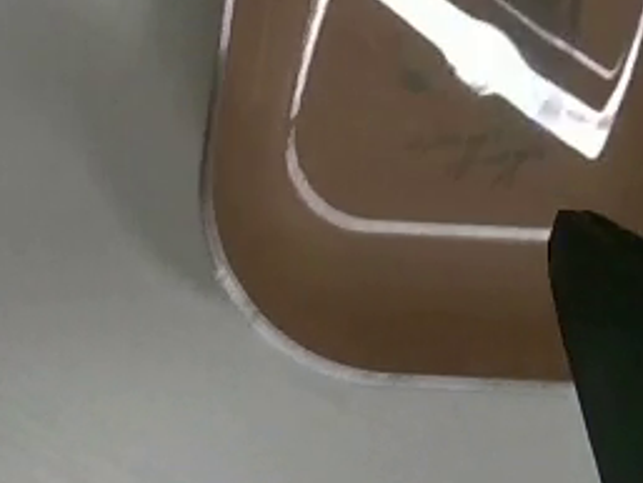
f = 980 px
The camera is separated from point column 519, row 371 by 237 mm.
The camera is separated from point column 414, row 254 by 249 mm.
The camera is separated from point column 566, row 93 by 248 mm.
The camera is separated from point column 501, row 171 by 251 mm.
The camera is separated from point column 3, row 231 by 227 mm.
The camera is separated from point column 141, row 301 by 240 mm.
